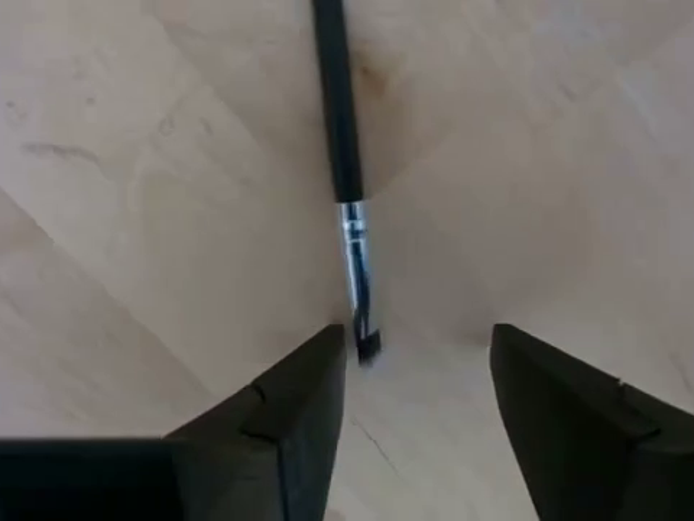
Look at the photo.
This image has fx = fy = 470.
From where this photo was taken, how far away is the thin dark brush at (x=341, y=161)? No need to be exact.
It's about 0.10 m away.

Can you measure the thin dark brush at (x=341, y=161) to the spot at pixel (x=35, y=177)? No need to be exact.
I'd say 0.07 m.

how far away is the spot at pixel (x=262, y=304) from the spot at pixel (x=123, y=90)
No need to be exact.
I'd say 0.05 m.

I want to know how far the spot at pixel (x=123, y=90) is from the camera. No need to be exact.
Its depth is about 0.10 m.

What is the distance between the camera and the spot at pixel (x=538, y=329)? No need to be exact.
It's roughly 0.12 m from the lens.

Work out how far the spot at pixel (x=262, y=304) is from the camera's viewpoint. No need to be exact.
I'd estimate 0.11 m.

